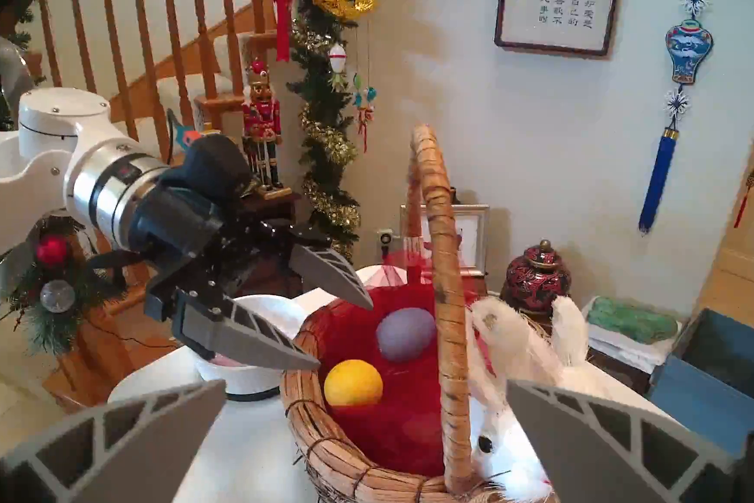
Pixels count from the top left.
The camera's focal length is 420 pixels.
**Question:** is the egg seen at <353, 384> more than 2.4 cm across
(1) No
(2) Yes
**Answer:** 2

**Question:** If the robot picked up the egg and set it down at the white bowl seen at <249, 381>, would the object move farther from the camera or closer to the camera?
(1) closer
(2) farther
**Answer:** 2

